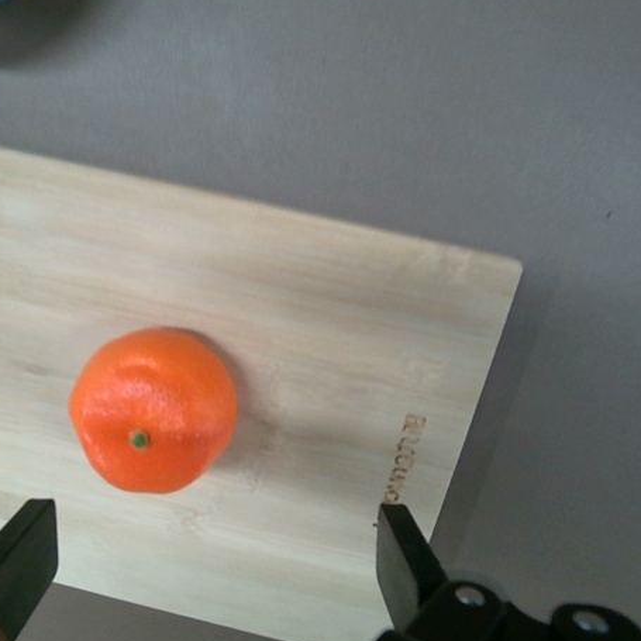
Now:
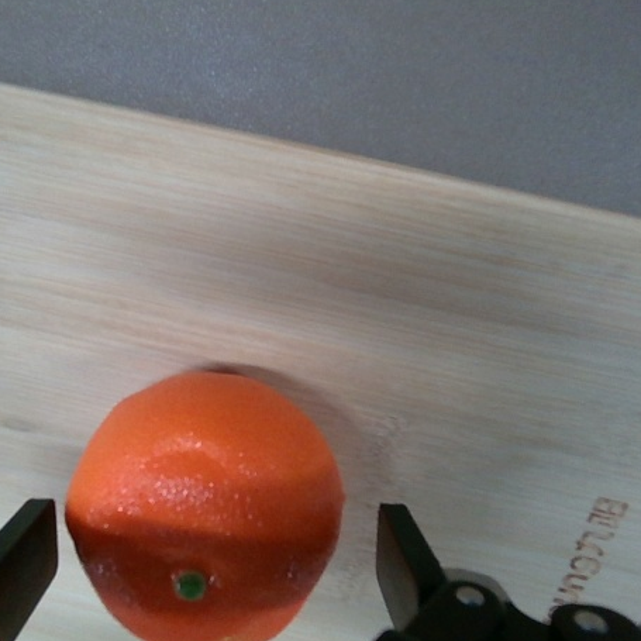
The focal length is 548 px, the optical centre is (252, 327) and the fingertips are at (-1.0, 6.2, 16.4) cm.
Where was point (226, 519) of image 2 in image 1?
[161, 403]
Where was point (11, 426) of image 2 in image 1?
[32, 370]
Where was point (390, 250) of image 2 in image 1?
[268, 255]
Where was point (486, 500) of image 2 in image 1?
[337, 417]
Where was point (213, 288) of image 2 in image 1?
[163, 279]
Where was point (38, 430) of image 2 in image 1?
[50, 373]
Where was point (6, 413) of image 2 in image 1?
[29, 362]
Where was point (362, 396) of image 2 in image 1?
[256, 348]
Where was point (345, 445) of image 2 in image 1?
[246, 381]
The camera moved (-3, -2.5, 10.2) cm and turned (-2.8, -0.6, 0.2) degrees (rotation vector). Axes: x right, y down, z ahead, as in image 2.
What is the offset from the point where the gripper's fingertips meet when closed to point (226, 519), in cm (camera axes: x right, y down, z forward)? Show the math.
Match in image 1: (161, 403)
Lens distortion: small
Without the rotation = (161, 403) rotated by (2.8, 0.6, -0.2) degrees = (168, 376)
Shift in y = 376 − 519 = -143 px
Pixels from centre = 376 − 327 = 49 px
Depth = (focal length × move down − pixels from centre × move ahead) / shift = (548 × (-2.5) − 49 × 10.2) / (-143) = (-1370 − 499.8) / (-143) = -1869.8 / (-143) = 13.1 cm
Right of the camera = (x − centre x) × depth / focal length = (226 − 252) × 13.1 / 548 = -0.6 cm
Down from the camera = (y − centre y) × depth / focal length = (519 − 327) × 13.1 / 548 = 4.6 cm
From the fingertips = (right, down, depth) − fingertips = (-0.6, 4.6, 13.1) − (-1.0, 6.2, 16.4) = (0.4, -1.6, -3.3) cm
Is that point where the fingertips would close? no
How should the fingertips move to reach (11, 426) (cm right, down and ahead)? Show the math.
Match in image 1: (32, 370)
Lens distortion: small
Without the rotation = (32, 370) rotated by (2.8, 0.6, -0.2) degrees = (39, 344)
Shift in y = 344 − 426 = -82 px
Pixels from centre = 344 − 327 = 17 px
Depth = (focal length × move down − pixels from centre × move ahead) / shift = (548 × (-2.5) − 17 × 10.2) / (-82) = (-1370 − 173.4) / (-82) = -1543.4 / (-82) = 18.8 cm
Right of the camera = (x − centre x) × depth / focal length = (11 − 252) × 18.8 / 548 = -8.3 cm
Down from the camera = (y − centre y) × depth / focal length = (426 − 327) × 18.8 / 548 = 3.4 cm
From the fingertips = (right, down, depth) − fingertips = (-8.3, 3.4, 18.8) − (-1.0, 6.2, 16.4) = (-7.3, -2.8, 2.4) cm
Is that point where the fingertips would close? no
